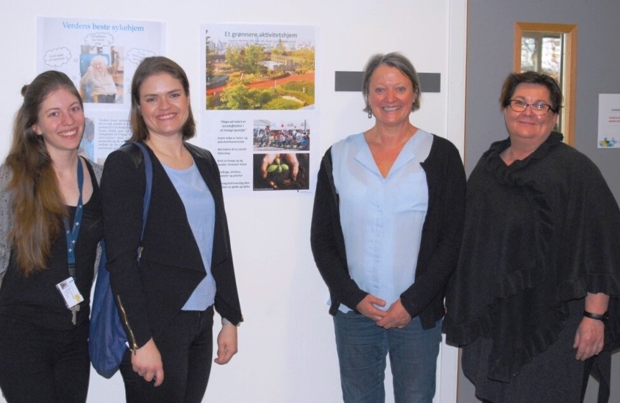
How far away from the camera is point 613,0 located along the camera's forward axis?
101 inches

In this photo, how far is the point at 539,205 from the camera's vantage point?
1.94m

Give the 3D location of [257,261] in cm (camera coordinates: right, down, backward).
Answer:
(-22, 26, -246)

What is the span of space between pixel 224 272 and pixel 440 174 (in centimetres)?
82

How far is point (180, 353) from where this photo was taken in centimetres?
172

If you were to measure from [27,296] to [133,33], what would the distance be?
1139 millimetres

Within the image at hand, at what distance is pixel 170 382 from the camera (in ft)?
5.59

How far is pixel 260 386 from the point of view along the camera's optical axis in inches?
99.1

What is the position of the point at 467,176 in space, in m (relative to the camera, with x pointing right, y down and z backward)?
(0.70, -0.11, -2.55)

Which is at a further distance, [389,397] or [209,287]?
[389,397]

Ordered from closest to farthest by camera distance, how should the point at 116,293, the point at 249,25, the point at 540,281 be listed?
the point at 116,293 → the point at 540,281 → the point at 249,25

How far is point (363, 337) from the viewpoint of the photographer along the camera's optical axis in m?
2.08

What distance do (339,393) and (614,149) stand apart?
166 cm

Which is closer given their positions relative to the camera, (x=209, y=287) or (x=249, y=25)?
(x=209, y=287)

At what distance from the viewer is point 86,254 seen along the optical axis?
1782 mm

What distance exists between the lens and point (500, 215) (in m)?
1.97

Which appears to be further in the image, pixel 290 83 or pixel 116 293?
pixel 290 83

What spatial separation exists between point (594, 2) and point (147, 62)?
1.98m

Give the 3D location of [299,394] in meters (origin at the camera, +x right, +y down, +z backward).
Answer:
(-0.05, 0.86, -2.55)

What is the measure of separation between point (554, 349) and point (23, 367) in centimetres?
169

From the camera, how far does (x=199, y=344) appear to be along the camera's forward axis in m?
1.83

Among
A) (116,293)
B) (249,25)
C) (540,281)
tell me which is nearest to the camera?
(116,293)

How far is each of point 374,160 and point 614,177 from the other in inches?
50.7
